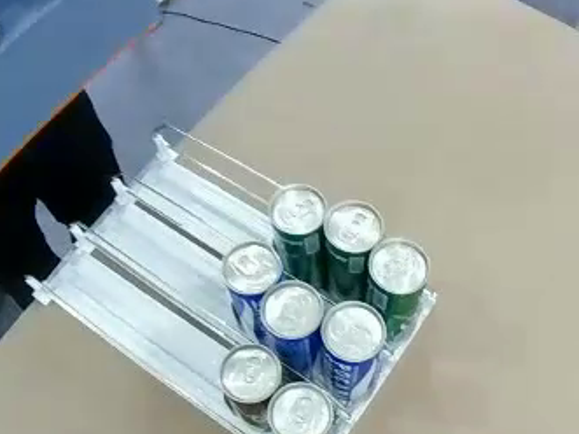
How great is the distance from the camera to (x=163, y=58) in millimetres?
2185

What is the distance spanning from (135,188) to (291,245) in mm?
270

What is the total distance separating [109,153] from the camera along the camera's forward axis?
3.556 ft

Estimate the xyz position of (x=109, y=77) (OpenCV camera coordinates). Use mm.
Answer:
(-640, -506, 2160)

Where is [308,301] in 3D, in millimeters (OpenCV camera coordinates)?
(16, 69, 511)

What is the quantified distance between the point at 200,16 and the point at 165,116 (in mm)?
461

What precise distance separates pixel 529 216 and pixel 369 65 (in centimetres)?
29.5

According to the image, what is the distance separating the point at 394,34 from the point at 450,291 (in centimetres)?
39.6

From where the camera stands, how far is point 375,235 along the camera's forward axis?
1.765ft

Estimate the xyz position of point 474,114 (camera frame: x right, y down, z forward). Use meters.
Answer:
(0.236, -0.135, 0.779)

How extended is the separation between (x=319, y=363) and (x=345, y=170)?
0.272 metres

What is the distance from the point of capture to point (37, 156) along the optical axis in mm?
901

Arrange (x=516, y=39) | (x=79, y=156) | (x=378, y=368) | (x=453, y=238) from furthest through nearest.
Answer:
(x=79, y=156), (x=516, y=39), (x=453, y=238), (x=378, y=368)

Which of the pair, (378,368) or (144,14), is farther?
(378,368)

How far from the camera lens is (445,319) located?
64.3cm

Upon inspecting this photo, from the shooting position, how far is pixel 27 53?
46.0cm

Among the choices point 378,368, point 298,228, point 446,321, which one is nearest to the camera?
point 298,228

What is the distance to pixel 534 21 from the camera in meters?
0.868

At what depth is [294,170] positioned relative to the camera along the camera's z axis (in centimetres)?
75.0

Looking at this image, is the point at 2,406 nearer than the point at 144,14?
No

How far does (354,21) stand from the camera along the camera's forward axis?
2.885 ft

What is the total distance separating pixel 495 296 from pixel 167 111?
1.597m

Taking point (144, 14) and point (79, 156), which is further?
point (79, 156)
